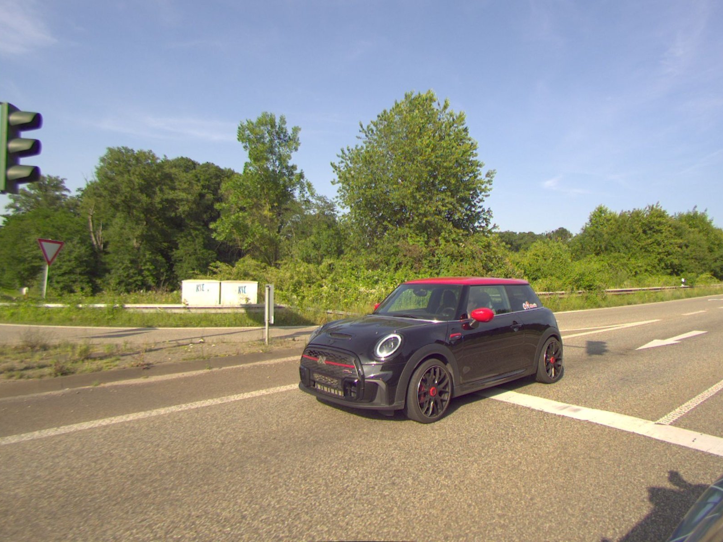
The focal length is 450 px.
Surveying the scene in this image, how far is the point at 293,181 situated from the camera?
22.6 m

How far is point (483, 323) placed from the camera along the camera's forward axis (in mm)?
5173

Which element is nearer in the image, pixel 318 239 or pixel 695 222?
pixel 318 239

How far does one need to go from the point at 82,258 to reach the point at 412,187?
75.1 metres

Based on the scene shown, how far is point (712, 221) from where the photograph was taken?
1896 inches

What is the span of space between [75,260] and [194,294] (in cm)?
7258

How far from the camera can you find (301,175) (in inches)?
927

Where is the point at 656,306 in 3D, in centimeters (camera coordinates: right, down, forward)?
(1444, 166, 2185)

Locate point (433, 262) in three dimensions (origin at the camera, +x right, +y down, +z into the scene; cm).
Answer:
(344, -41, 2139)

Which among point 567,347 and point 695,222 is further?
point 695,222

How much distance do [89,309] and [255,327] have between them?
5975 mm

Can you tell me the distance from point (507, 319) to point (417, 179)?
1718 centimetres

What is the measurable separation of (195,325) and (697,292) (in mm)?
34349

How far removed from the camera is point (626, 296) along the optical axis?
82.0 ft

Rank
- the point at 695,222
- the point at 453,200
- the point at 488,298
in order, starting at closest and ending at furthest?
the point at 488,298
the point at 453,200
the point at 695,222

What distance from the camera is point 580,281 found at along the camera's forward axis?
72.2ft

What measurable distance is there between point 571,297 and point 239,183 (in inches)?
638

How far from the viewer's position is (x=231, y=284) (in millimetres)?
17152

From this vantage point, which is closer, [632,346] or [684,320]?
[632,346]

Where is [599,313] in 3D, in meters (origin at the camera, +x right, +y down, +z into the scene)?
(9.75, 1.67, 18.29)

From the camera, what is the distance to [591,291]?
69.4 feet

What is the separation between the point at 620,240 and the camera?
43397 millimetres

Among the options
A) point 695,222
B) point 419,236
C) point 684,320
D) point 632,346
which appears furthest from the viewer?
point 695,222
